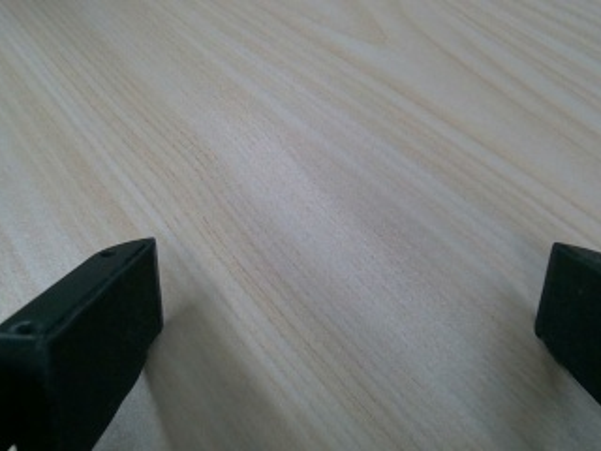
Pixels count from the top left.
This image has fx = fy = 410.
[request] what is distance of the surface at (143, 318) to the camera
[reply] 75 millimetres.
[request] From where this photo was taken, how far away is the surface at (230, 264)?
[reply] 106 millimetres.
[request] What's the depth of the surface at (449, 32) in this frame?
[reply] 146 millimetres.
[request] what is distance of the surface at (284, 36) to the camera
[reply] 146 millimetres.
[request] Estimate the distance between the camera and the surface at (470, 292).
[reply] 101 millimetres.
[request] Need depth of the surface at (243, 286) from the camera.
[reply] 103 millimetres.
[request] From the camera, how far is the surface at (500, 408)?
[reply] 88 millimetres.
